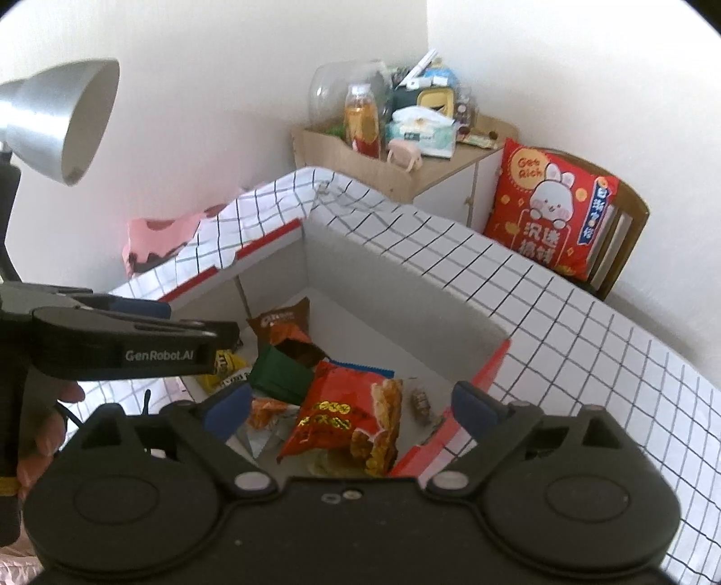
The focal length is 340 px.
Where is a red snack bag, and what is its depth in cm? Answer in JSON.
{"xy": [351, 409], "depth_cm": 22.8}
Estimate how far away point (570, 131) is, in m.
0.738
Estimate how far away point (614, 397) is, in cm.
30.2
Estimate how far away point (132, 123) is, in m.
0.450
